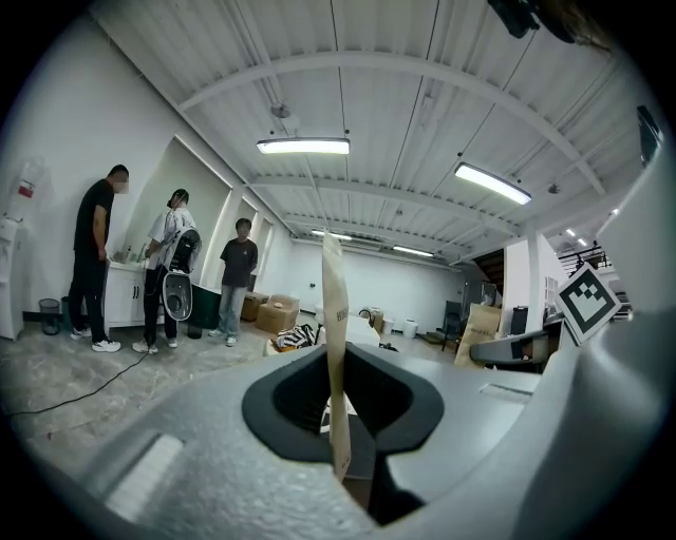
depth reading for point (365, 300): 5.0 meters
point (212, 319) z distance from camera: 2.1 meters
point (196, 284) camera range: 2.4 meters
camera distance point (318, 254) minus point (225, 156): 3.2 meters
